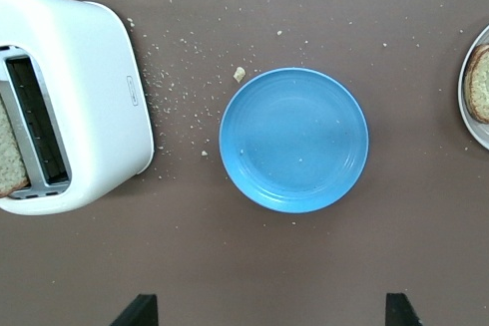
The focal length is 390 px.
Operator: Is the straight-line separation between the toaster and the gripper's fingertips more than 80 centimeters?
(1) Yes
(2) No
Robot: (2)
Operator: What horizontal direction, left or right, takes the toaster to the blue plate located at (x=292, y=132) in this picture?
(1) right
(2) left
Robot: (1)
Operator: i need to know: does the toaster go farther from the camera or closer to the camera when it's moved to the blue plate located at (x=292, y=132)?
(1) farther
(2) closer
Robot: (1)
